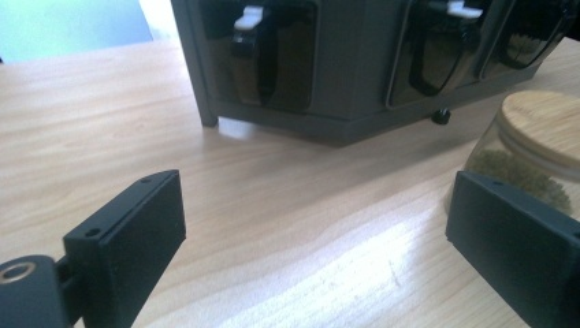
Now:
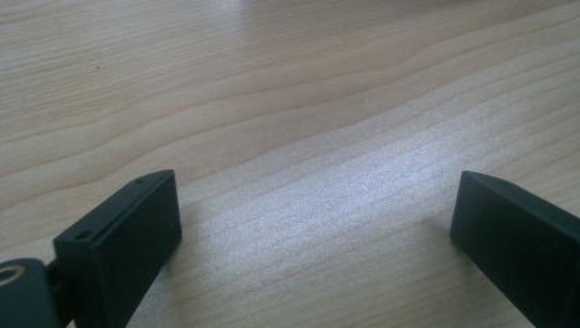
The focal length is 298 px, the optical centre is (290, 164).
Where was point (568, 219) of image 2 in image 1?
on the gripper
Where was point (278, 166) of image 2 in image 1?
out of view
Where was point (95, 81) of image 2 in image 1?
hidden
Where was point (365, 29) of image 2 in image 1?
[292, 212]
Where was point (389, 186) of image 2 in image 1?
out of view
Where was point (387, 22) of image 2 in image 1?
[307, 205]
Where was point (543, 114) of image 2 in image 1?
[407, 271]
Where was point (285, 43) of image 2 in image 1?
[237, 227]
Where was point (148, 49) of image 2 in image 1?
hidden
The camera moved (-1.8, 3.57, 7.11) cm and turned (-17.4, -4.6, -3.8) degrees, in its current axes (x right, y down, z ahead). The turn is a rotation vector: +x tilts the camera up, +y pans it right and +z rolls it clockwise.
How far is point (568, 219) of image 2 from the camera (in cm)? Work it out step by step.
In image 1: it moves with the camera, so can't triangulate
Depth ≈ 6.1 cm
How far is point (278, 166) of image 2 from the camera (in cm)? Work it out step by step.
In image 1: out of view, so can't triangulate
Depth ≈ 11.0 cm
